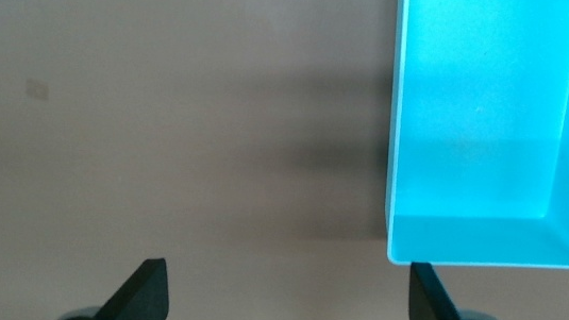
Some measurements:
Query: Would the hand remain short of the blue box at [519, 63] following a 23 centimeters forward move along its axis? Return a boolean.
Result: True
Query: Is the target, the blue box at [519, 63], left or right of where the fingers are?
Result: Right
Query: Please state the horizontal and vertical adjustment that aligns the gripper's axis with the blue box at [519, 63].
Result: Right by 25.9 centimeters, up by 9.3 centimeters
